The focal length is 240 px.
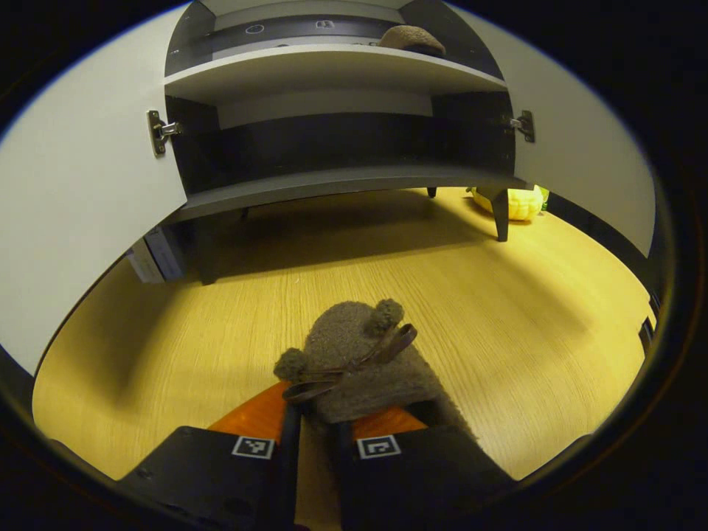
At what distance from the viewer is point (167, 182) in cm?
17.1

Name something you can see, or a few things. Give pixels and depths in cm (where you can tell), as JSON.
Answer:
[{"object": "shelved slipper", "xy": [411, 39]}, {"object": "brown fuzzy slipper", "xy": [355, 354]}, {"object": "wooden floor", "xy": [178, 346], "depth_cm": 19.2}]

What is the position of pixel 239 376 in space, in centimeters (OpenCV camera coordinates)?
(-9.9, 11.5, 17.2)

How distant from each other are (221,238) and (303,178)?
260mm

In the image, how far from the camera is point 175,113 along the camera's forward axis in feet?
0.56

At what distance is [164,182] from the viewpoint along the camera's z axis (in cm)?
16.6

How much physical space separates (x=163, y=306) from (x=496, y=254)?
19.81 inches

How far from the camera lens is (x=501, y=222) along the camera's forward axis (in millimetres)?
332

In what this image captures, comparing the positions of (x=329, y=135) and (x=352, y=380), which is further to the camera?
(x=329, y=135)

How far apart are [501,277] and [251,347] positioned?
1.048 ft

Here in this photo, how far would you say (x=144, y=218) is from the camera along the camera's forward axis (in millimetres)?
138

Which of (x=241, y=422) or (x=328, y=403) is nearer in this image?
(x=241, y=422)

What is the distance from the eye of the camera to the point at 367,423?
0.09 metres

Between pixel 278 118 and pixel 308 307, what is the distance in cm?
42.2

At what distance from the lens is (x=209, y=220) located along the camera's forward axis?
0.903ft

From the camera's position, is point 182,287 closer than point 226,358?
No

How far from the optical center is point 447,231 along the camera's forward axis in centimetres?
38.6

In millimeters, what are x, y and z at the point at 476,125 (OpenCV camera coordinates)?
(234, -280, 307)
